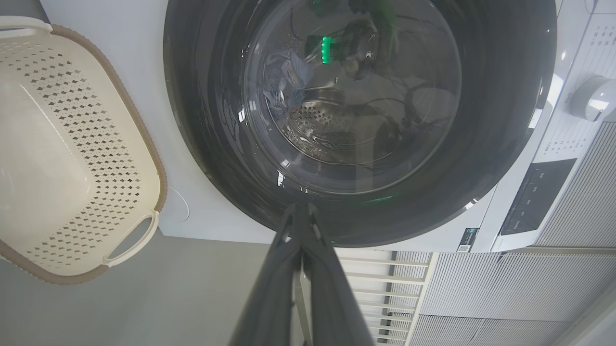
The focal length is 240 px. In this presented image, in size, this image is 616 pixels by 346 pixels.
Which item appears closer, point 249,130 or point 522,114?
point 522,114

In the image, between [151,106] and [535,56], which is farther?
[151,106]

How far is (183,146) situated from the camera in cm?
39.1

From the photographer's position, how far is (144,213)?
15.35 inches

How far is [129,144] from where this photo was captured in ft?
1.21

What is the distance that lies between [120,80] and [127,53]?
0.134ft

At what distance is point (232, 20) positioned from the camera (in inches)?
10.40

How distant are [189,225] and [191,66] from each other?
341 millimetres

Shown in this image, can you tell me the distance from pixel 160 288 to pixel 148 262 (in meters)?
0.09

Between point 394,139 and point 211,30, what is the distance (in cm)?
27.9

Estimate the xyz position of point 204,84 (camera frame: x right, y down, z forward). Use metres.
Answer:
(-0.133, -0.108, 0.298)

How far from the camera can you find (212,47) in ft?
0.91

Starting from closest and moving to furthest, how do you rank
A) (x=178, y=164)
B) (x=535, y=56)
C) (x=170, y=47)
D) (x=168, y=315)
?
(x=535, y=56) → (x=170, y=47) → (x=178, y=164) → (x=168, y=315)

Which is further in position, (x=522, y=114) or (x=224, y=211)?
(x=224, y=211)

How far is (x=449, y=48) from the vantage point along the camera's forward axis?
266mm

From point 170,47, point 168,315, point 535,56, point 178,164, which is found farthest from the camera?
point 168,315

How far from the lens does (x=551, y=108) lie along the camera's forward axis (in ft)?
0.94

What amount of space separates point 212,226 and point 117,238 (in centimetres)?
16.3

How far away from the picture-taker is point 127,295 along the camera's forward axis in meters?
0.46

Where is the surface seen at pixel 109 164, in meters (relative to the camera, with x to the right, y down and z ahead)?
(-0.340, -0.007, 0.388)

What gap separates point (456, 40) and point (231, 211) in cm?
43.5

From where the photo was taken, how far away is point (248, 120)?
0.35 m

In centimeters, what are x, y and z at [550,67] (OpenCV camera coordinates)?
(24.8, -10.4, 22.6)
